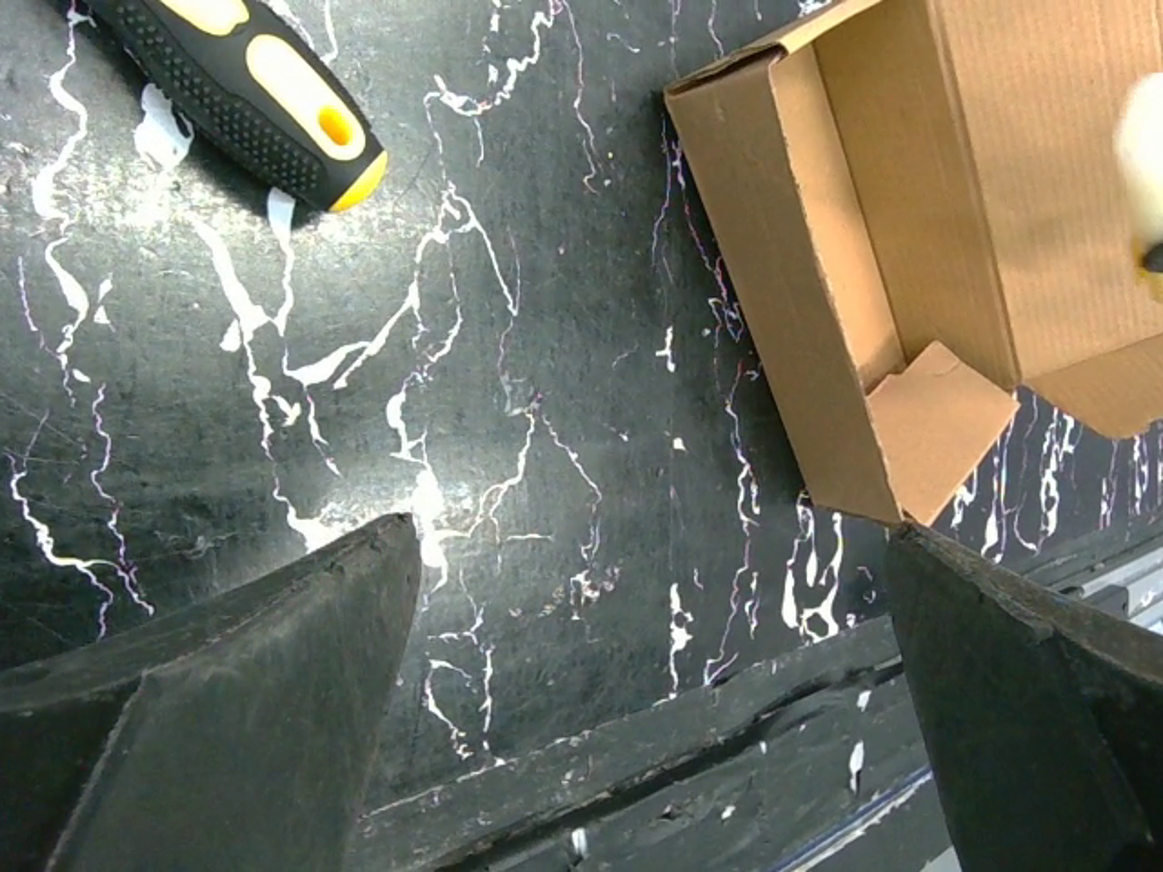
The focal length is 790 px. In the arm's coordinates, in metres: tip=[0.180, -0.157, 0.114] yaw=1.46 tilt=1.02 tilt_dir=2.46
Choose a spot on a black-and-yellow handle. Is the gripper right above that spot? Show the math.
Black-and-yellow handle: at (224, 55)
Going straight down, the gripper lands at: (419, 483)
Offset right in the image: about -0.054 m
Offset up in the image: about 0.097 m
Image right, in the arm's axes = (cos(yaw), sin(yaw)) = (cos(1.46), sin(1.46)) = (0.111, 0.994)
Image up, in the arm's axes = (-sin(yaw), cos(yaw)) = (-0.994, 0.111)
Move = offset right * image right + offset up * image up = -0.054 * (0.111, 0.994) + 0.097 * (-0.994, 0.111) = (-0.102, -0.043) m
New position = tip + move = (0.180, -0.157) + (-0.102, -0.043) = (0.078, -0.200) m
Distance to move = sqrt((-0.102)^2 + (-0.043)^2) = 0.111 m
Lined up (within 0.02 m)? 0.111 >= 0.02, so no
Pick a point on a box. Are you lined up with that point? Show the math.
Box: at (898, 131)
Going straight down, the gripper lands at: (419, 483)
Offset right in the image: about 0.192 m
Offset up in the image: about 0.130 m
Image right, in the arm's axes = (cos(yaw), sin(yaw)) = (cos(1.46), sin(1.46)) = (0.111, 0.994)
Image up, in the arm's axes = (-sin(yaw), cos(yaw)) = (-0.994, 0.111)
Move = offset right * image right + offset up * image up = 0.192 * (0.111, 0.994) + 0.130 * (-0.994, 0.111) = (-0.108, 0.205) m
New position = tip + move = (0.180, -0.157) + (-0.108, 0.205) = (0.072, 0.048) m
Distance to move = sqrt((-0.108)^2 + 0.205^2) = 0.232 m
Lined up (within 0.02 m)? 0.232 >= 0.02, so no
